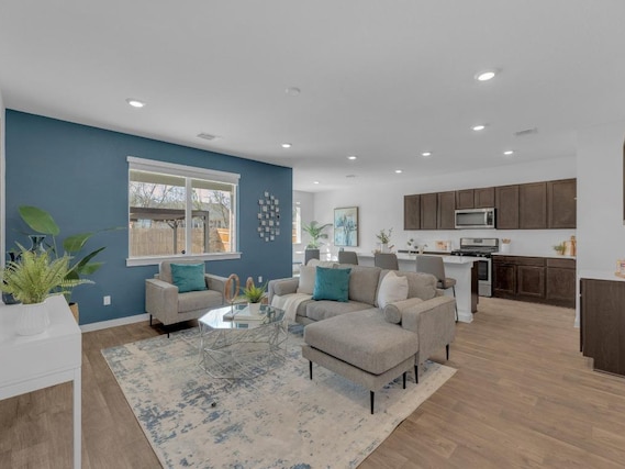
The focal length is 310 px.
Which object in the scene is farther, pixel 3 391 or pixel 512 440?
pixel 512 440

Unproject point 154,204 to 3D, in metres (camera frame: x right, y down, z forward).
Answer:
(-2.37, -0.44, 4.65)

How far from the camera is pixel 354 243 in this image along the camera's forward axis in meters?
9.03

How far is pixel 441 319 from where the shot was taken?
2.83 meters

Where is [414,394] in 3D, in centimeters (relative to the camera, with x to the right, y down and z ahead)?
(80, 126, 245)

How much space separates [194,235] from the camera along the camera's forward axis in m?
5.07

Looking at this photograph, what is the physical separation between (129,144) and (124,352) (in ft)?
9.00

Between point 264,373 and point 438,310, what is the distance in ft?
5.43

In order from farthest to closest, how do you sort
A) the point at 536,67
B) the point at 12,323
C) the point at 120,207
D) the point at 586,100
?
the point at 120,207
the point at 586,100
the point at 536,67
the point at 12,323

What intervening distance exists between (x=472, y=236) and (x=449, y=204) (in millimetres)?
836

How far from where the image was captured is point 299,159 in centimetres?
575

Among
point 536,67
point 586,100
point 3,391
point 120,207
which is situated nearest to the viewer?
point 3,391

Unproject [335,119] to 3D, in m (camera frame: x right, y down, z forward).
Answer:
(0.28, -1.38, 3.74)

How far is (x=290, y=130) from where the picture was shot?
4.11 meters

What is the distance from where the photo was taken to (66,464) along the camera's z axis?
1.75 m

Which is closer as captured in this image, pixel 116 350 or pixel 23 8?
pixel 23 8

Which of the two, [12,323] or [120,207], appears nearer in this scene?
[12,323]

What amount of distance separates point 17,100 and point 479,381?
207 inches

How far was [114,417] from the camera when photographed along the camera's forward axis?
2158 millimetres

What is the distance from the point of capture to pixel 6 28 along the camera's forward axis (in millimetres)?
2096

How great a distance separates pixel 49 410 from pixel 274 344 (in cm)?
185

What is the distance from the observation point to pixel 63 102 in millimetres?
3273

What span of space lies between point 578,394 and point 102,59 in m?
4.60
